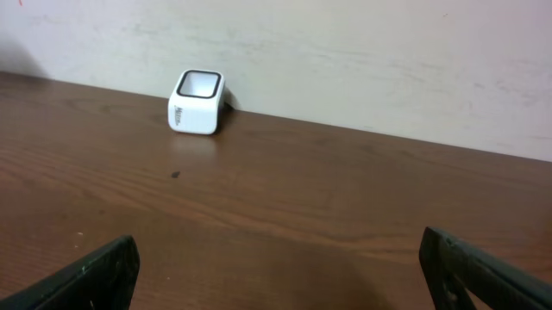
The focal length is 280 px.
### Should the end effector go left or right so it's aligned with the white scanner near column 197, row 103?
Left.

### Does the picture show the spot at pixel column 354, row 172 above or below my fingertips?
The spot at pixel column 354, row 172 appears above the fingertips in the picture.

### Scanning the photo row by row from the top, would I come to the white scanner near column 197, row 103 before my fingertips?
Yes.

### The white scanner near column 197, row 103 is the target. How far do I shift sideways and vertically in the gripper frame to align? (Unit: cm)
Go 13.2 cm to the left and 4.8 cm down.

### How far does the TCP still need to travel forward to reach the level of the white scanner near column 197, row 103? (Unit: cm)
Roughly 39.2 cm ahead of the tips.

